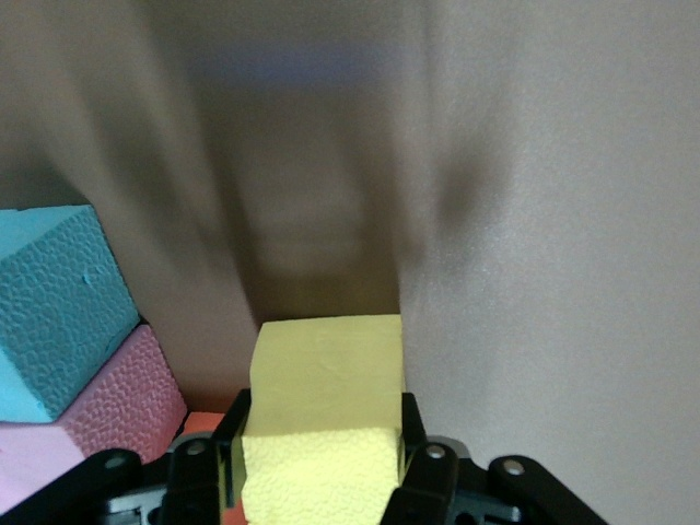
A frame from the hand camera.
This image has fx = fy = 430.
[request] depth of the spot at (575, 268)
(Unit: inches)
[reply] Close to 6.3 inches.
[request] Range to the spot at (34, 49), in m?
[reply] Depth: 0.140 meters.
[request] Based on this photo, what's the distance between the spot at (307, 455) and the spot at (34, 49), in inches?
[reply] roughly 6.3 inches
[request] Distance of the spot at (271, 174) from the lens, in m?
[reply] Roughly 0.153 meters from the viewpoint.
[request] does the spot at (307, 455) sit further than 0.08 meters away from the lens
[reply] Yes.
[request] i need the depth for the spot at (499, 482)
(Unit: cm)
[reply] About 10.2 centimeters.
